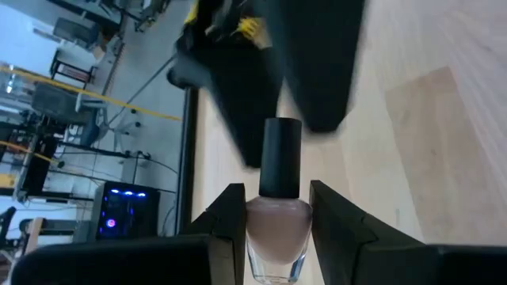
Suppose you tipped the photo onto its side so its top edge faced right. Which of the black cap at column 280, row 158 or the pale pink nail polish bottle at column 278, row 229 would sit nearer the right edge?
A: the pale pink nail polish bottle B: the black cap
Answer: B: the black cap
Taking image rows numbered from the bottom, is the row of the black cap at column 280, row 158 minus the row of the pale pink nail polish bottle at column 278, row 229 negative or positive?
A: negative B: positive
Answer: B: positive
